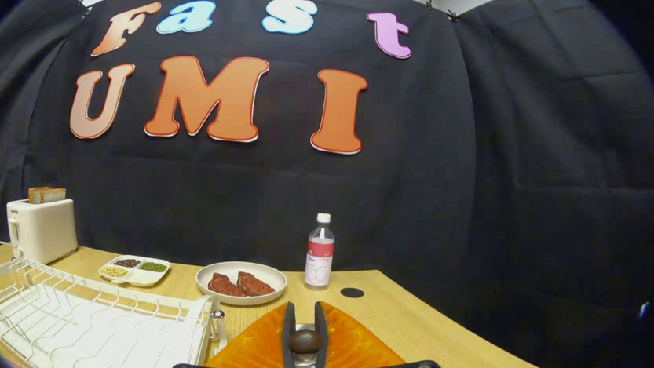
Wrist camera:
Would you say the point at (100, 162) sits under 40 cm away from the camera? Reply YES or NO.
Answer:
NO
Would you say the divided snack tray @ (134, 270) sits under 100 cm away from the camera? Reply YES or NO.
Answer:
YES
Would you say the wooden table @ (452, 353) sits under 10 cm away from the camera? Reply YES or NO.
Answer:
NO
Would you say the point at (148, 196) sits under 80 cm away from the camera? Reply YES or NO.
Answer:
YES
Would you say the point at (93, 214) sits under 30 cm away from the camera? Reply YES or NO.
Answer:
NO
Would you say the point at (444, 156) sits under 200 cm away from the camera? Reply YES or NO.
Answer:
YES
